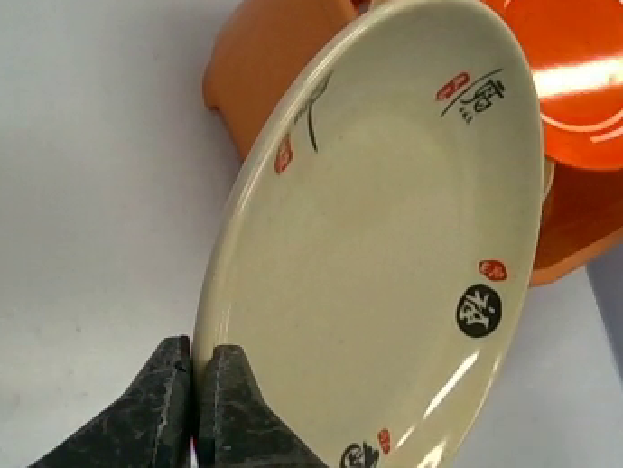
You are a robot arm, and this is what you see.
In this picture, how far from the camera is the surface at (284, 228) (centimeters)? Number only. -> 17
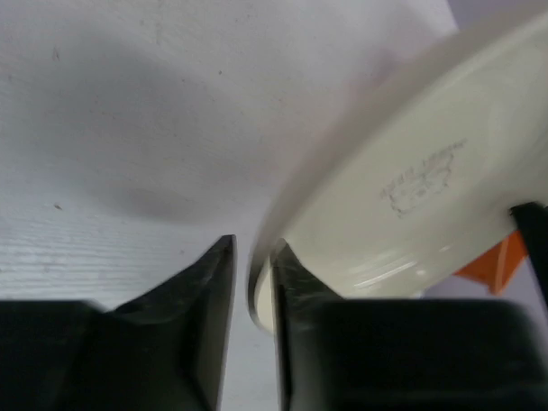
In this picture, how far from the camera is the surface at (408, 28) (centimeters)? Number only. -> 50
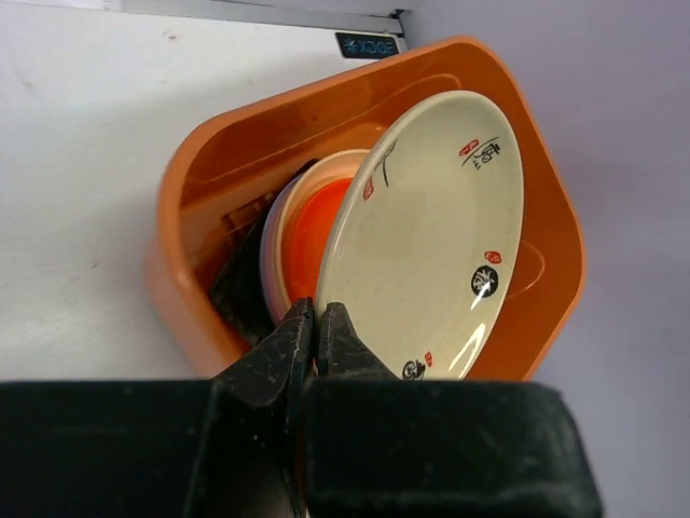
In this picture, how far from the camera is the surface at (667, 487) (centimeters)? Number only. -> 55
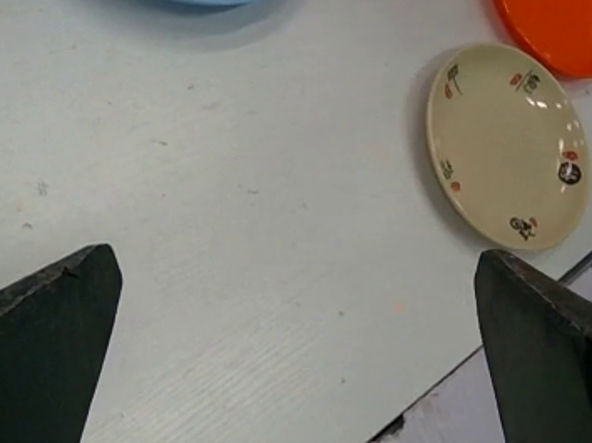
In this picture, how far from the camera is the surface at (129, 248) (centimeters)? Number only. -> 34
